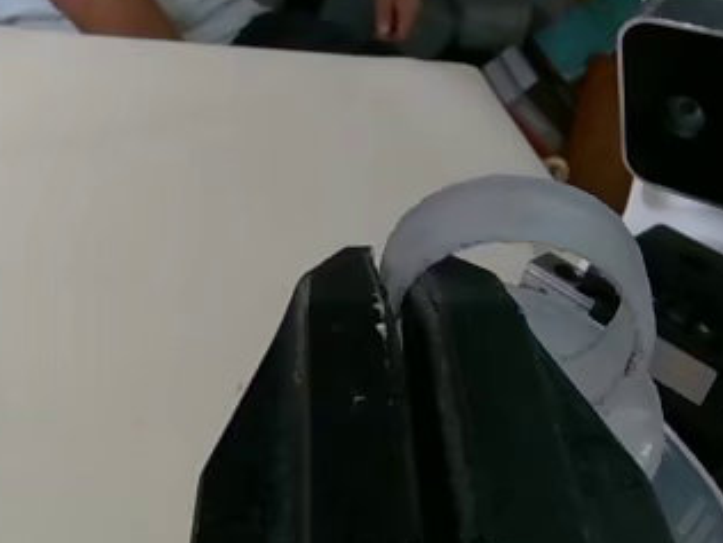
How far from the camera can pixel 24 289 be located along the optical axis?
0.37 m

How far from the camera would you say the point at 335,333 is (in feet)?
0.25

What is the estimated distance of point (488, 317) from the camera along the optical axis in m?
0.08

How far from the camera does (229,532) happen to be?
6.3 cm

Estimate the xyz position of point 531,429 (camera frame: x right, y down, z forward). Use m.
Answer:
(0.012, 0.011, 0.068)

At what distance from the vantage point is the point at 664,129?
16.3 centimetres

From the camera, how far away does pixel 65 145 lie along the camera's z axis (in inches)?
18.39

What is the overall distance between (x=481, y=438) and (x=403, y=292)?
2.5 centimetres

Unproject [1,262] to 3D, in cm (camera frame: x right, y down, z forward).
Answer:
(-15.5, -0.4, 37.8)

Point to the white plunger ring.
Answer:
(547, 234)

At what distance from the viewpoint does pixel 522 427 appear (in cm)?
6.8

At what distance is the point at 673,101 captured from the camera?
15.8 cm
